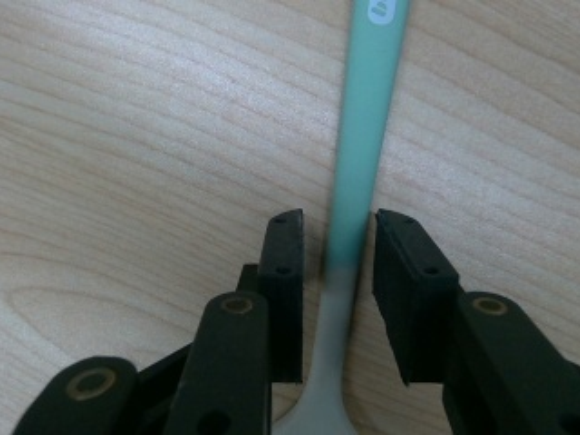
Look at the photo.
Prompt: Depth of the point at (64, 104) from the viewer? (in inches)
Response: Roughly 4.5in.

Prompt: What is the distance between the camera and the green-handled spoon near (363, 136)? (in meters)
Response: Roughly 0.109m.

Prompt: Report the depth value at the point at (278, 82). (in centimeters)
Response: Roughly 11.2cm.

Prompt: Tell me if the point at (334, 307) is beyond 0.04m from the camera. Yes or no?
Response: Yes.

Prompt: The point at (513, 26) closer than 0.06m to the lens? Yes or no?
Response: No.

